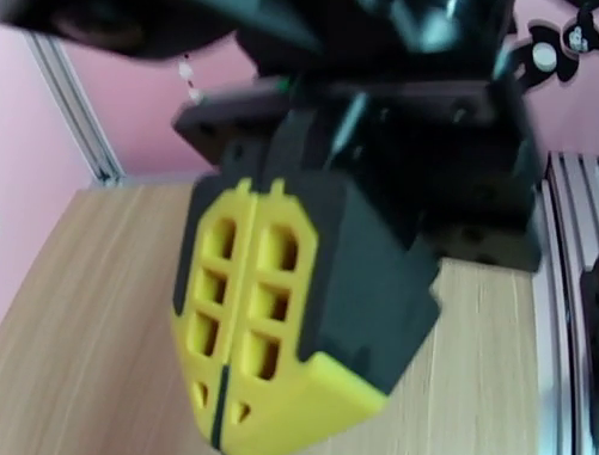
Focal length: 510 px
From this vantage point, how far off is the point at (423, 204)? Use a full sentence.
=> From the lens, the point at (423, 204) is about 0.129 m away.
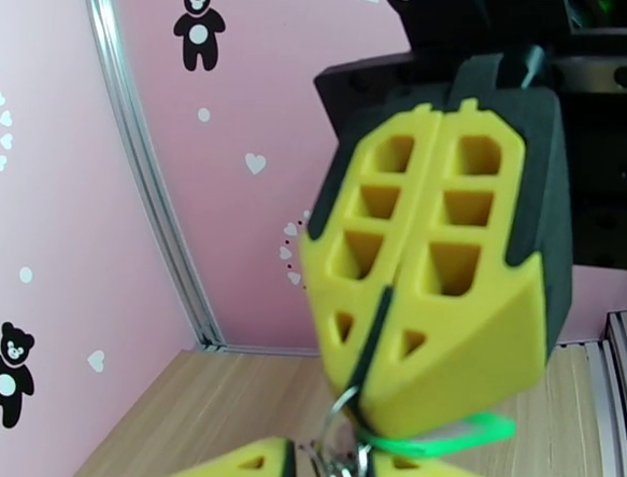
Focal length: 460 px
From this vantage point, how far off is the point at (430, 356)? Use a full sentence.
=> From the lens, the point at (430, 356) is about 0.069 m away.
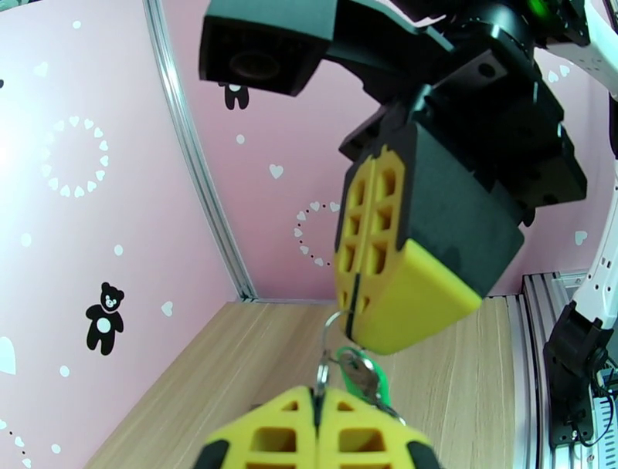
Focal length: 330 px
From this vantage point, how far off is the green key at (359, 377)? Use a full sentence.
=> From the lens, the green key at (359, 377) is about 0.097 m away.
